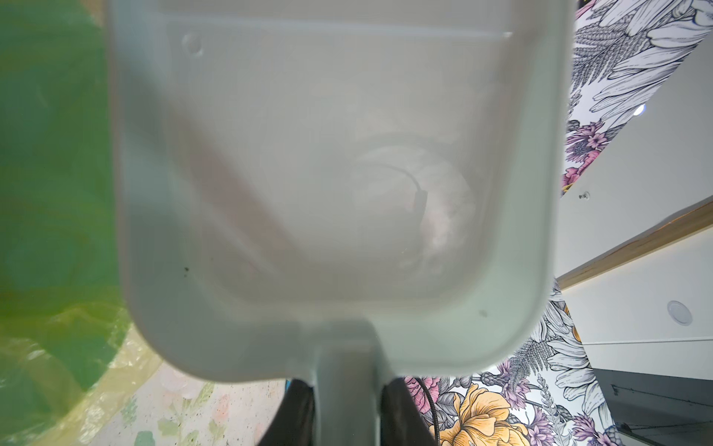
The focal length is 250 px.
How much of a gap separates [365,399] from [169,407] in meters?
0.513

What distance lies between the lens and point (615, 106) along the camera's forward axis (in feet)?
1.655

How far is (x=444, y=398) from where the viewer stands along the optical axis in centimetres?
86.1

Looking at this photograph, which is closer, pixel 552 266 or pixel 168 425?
pixel 552 266

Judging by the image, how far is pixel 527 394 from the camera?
32.01 inches

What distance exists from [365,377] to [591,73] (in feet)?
2.058

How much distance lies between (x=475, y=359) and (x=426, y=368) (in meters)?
0.017

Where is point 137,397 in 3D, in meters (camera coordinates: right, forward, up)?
(-0.308, 0.366, -0.250)

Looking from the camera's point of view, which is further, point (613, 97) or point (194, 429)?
point (613, 97)

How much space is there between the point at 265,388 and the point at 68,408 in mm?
652

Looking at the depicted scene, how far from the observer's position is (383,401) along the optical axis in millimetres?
73

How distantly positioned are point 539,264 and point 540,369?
105.1 cm

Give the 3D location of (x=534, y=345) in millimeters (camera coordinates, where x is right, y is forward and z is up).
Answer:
(636, 850, -417)

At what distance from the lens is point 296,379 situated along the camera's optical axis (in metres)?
0.083

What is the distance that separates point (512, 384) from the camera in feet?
2.720

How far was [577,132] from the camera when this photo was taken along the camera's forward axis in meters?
0.562

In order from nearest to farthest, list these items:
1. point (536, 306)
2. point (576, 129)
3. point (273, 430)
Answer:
point (273, 430) < point (536, 306) < point (576, 129)

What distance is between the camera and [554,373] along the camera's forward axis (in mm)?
814

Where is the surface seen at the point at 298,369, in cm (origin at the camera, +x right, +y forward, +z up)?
(-1.5, 7.6, -4.4)

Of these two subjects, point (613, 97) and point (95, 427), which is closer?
point (95, 427)

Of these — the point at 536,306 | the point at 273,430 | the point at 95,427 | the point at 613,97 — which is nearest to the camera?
the point at 273,430

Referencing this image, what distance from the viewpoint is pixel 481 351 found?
8.0cm

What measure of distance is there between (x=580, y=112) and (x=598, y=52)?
14.0 cm
